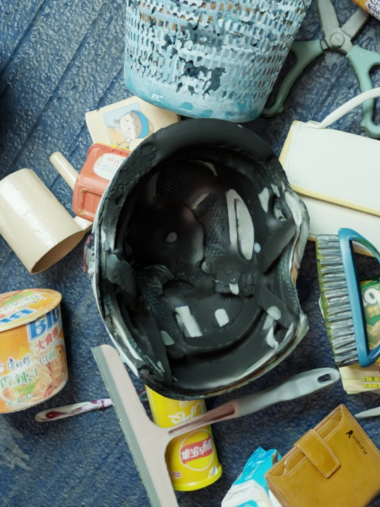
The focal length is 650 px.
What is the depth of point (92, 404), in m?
0.839
